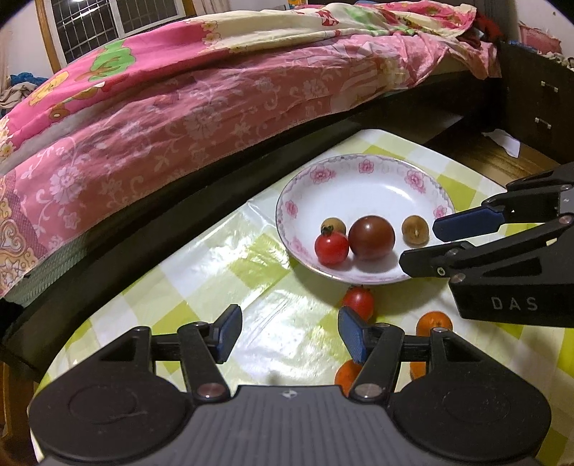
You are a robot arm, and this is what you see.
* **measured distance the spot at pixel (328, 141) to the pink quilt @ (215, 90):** 181 mm
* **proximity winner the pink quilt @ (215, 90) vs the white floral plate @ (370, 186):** the pink quilt
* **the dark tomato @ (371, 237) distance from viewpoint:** 217 mm
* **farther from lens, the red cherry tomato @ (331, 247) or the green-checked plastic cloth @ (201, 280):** the green-checked plastic cloth
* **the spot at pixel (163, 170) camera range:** 255 mm
